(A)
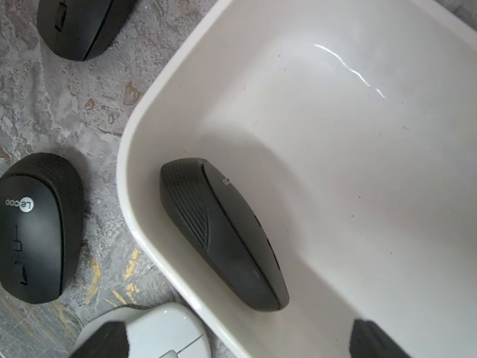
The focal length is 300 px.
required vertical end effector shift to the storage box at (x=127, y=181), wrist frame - 0.016 metres up
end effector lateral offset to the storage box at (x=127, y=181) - 0.058 metres left
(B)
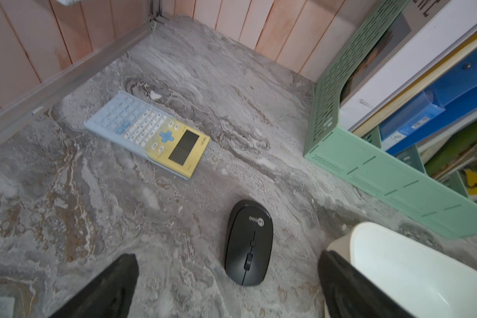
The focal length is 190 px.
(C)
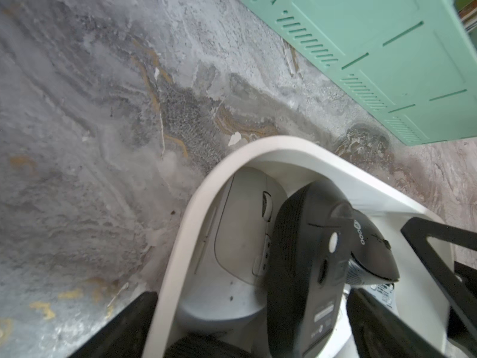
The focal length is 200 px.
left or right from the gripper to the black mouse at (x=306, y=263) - right
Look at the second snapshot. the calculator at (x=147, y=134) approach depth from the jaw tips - 0.198 metres
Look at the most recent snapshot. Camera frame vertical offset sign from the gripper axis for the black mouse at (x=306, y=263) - up
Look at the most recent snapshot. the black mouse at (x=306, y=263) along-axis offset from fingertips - 0.005 metres
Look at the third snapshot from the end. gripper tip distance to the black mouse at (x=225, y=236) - 0.053 metres
